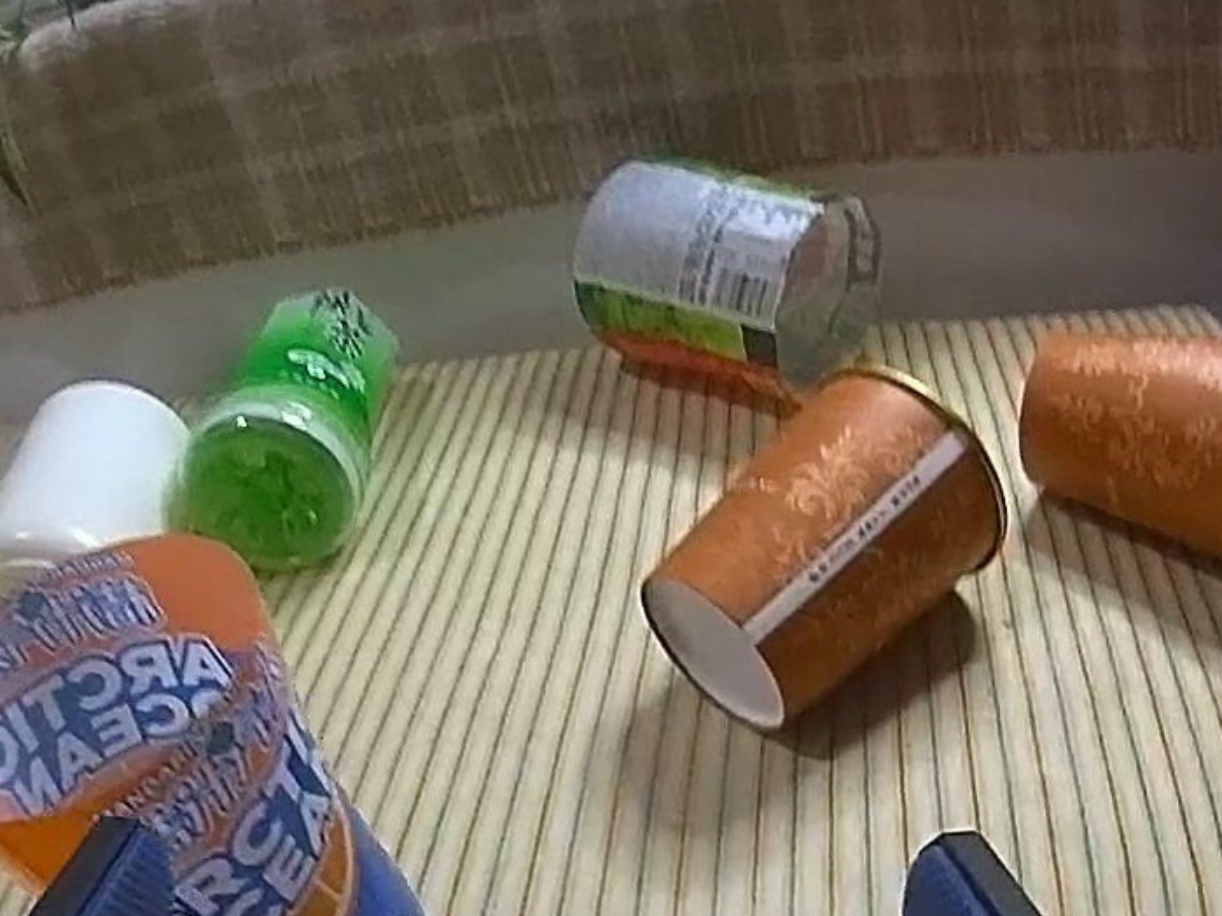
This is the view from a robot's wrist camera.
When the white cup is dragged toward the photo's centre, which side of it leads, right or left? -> right
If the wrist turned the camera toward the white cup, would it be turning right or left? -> left
